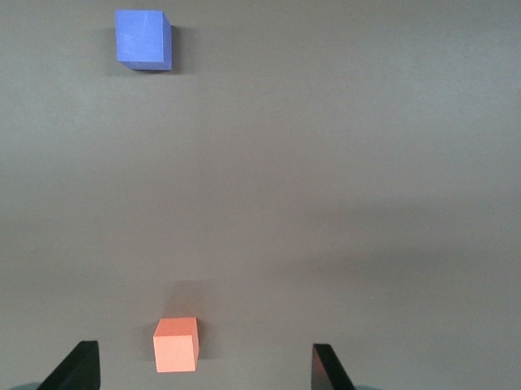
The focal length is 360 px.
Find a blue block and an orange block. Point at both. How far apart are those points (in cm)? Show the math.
Blue block: at (143, 31), depth ≈ 45.2 cm
Orange block: at (175, 336), depth ≈ 55.2 cm
Gap in the image plane ≈ 41.8 cm
Depth gap = 55.2 − 45.2 = 10.0 cm
Straight-line distance = √(gap in the image plane² + depth gap²) = √(41.8² + 10.0²) = 43.0 cm
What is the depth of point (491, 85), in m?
0.517
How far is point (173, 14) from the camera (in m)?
0.500
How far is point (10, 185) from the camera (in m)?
0.555
